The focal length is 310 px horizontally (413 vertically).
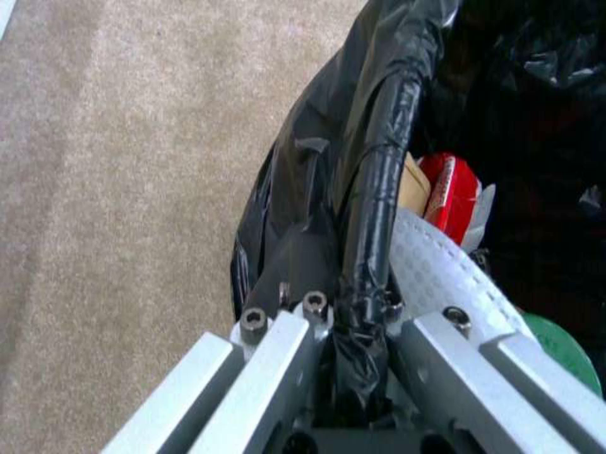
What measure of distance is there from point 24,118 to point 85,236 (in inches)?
6.35

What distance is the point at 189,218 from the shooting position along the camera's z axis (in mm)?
451

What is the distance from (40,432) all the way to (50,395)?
28 mm

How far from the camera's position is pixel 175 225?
442 millimetres

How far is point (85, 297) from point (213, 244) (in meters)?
0.163

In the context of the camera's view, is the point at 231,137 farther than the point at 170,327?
Yes

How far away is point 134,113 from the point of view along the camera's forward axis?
0.478 m

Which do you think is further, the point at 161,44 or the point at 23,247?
the point at 161,44

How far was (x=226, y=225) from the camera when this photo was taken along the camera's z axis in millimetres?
464

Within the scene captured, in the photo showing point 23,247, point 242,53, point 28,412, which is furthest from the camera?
point 242,53

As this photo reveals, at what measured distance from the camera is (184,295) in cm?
41.7

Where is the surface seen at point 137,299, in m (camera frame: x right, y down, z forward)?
(-0.215, 0.071, 0.400)

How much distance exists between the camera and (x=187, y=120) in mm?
499

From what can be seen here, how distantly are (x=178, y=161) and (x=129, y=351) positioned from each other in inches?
8.43

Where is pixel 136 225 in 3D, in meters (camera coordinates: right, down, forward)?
(-0.232, -0.001, 0.427)

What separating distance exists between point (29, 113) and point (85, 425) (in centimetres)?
33.3

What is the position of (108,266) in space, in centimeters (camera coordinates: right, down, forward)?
(-25.4, 3.9, 40.2)

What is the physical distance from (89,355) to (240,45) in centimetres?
45.2

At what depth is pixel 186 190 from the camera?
463 millimetres

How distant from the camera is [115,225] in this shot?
41.9 centimetres

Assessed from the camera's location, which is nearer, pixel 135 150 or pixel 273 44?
pixel 135 150

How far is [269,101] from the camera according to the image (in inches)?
21.98

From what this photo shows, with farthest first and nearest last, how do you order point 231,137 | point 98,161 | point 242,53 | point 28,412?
point 242,53 > point 231,137 > point 98,161 > point 28,412
